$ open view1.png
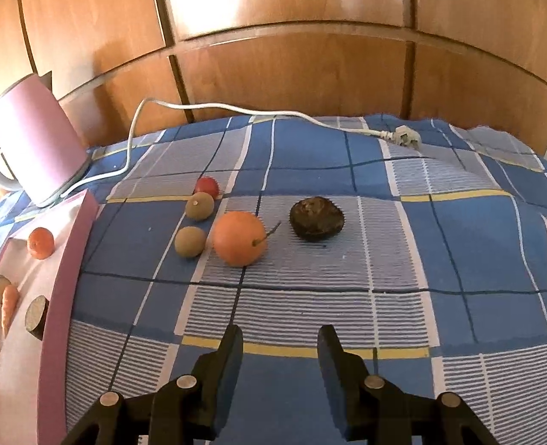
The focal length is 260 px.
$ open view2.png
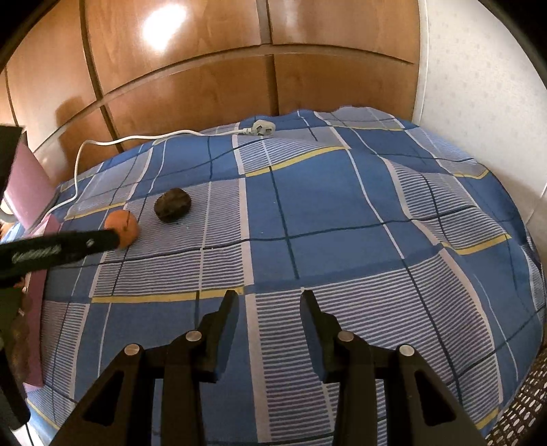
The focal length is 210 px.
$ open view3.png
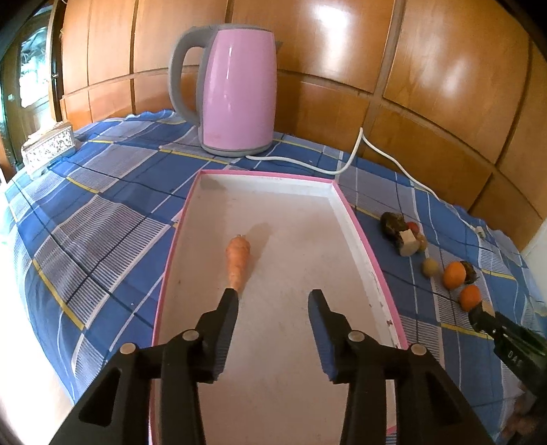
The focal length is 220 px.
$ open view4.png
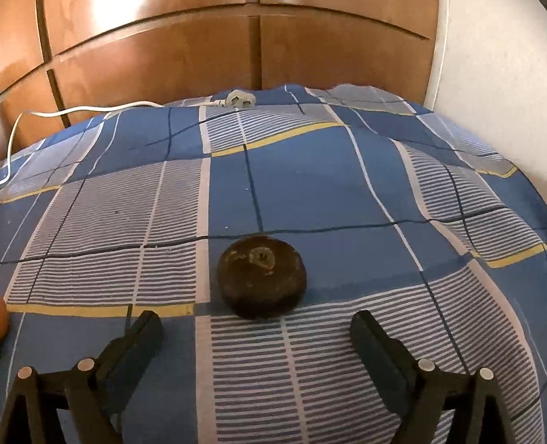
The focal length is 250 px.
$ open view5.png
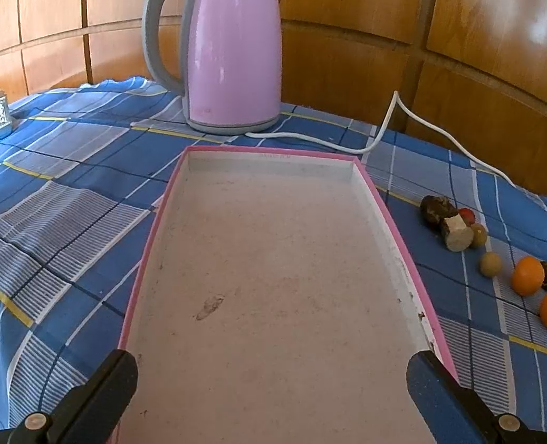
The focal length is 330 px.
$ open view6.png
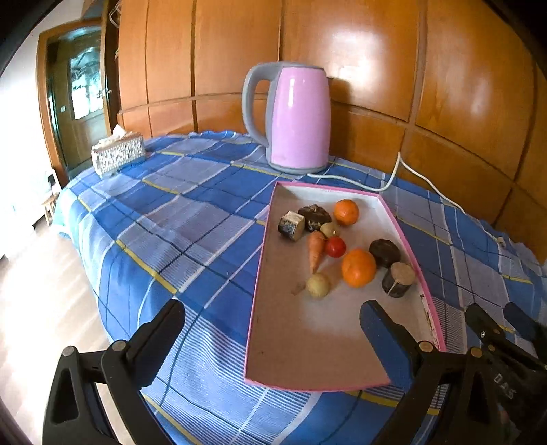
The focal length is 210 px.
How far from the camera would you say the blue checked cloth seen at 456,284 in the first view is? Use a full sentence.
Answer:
Seen from the camera, the blue checked cloth seen at 456,284 in the first view lies at a depth of 160 millimetres.
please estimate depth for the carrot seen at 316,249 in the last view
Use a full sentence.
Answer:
The carrot seen at 316,249 in the last view appears at a camera distance of 241 millimetres.
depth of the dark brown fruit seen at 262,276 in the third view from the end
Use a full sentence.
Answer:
Looking through the camera, the dark brown fruit seen at 262,276 in the third view from the end is about 104 millimetres away.
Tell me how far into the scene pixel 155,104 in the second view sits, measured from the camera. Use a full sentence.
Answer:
From where the picture was taken, pixel 155,104 in the second view is about 334 millimetres away.
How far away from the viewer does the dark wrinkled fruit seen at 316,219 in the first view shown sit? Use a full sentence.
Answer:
From the lens, the dark wrinkled fruit seen at 316,219 in the first view shown is about 200 millimetres away.
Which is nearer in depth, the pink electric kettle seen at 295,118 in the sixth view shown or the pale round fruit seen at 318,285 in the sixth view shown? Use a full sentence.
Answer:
Out of the pink electric kettle seen at 295,118 in the sixth view shown and the pale round fruit seen at 318,285 in the sixth view shown, closest to the camera is the pale round fruit.
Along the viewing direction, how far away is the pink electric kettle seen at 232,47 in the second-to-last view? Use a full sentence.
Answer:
The depth at the pink electric kettle seen at 232,47 in the second-to-last view is 365 millimetres.
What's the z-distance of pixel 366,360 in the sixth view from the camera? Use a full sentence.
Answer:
The distance between the lens and pixel 366,360 in the sixth view is 156 millimetres.
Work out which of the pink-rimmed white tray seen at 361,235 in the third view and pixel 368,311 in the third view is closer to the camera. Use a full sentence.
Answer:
The pink-rimmed white tray seen at 361,235 in the third view and pixel 368,311 in the third view differ in depth, and the closer of them is pixel 368,311 in the third view.
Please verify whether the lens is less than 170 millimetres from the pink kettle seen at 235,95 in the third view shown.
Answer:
No.
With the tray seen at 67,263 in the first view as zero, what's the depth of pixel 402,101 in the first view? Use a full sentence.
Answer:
Measured from the camera, pixel 402,101 in the first view sits behind the tray seen at 67,263 in the first view by 189 millimetres.
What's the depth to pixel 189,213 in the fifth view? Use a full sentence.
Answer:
The distance between the lens and pixel 189,213 in the fifth view is 283 millimetres.
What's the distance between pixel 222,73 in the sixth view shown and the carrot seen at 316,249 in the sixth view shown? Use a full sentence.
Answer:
The distance separating pixel 222,73 in the sixth view shown and the carrot seen at 316,249 in the sixth view shown is roughly 691 millimetres.
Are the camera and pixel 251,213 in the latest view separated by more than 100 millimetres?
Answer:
Yes.
